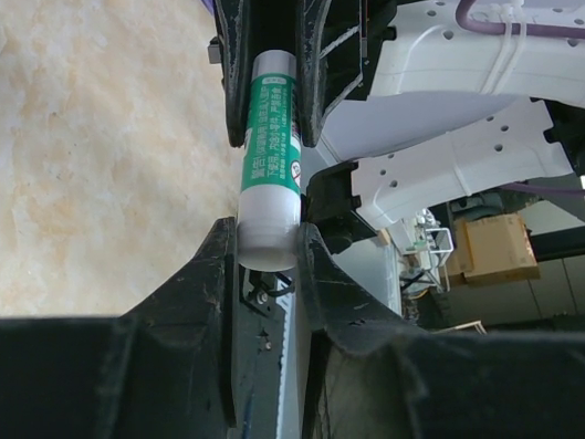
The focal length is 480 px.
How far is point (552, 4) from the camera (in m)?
0.657
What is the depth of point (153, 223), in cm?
44.3
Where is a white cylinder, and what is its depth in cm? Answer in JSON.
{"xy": [271, 204], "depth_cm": 14.4}
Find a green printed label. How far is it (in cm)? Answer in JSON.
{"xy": [271, 159], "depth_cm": 15.3}
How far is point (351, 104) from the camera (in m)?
0.842
